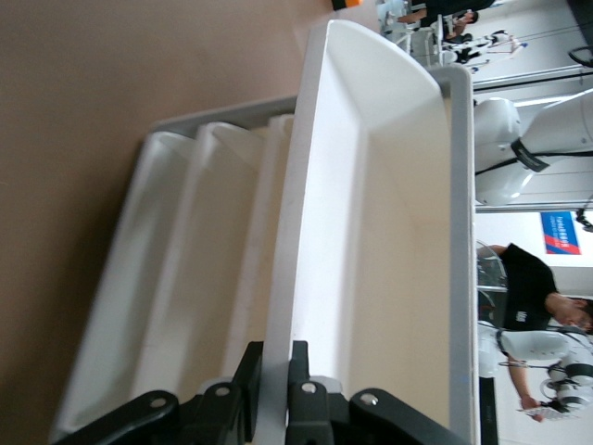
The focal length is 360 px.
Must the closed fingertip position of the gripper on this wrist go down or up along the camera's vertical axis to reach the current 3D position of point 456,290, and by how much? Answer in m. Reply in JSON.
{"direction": "up", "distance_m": 0.030}

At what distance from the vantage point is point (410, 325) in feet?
1.047

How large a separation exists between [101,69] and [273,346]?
29.5 cm

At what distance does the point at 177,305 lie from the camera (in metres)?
0.266

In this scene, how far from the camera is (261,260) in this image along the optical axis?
238mm

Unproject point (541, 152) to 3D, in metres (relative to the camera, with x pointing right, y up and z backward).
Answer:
(0.463, 0.141, -0.680)

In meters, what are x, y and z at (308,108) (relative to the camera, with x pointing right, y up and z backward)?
(0.004, 0.058, -0.176)

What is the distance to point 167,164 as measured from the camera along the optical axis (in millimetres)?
334

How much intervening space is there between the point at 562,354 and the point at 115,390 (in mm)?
1451

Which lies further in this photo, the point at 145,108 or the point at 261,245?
the point at 145,108

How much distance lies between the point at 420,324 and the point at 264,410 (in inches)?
8.66

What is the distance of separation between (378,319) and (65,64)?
315 mm

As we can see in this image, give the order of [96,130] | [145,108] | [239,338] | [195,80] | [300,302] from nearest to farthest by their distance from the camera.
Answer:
[300,302]
[239,338]
[96,130]
[145,108]
[195,80]

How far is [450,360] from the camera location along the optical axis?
0.172 meters

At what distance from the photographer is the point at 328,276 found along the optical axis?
0.731 feet

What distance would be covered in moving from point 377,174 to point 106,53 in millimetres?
258

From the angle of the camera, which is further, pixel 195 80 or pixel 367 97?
pixel 195 80

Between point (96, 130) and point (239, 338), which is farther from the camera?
point (96, 130)

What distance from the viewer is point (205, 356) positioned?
0.287 metres

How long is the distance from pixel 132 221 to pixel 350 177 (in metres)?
0.192

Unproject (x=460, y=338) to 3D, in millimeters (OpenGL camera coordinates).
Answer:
(78, -54, -173)

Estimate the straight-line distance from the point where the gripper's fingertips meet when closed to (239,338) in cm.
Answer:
6.3

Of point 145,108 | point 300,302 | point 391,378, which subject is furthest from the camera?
point 145,108

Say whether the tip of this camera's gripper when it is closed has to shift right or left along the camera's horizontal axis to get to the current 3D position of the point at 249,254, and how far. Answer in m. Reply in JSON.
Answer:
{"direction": "left", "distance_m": 0.023}

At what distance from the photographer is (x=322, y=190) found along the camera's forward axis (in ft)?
0.723

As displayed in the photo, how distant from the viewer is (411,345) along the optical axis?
312 mm

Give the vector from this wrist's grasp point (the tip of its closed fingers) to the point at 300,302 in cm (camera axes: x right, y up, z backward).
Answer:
(1.1, 2.1, -3.1)
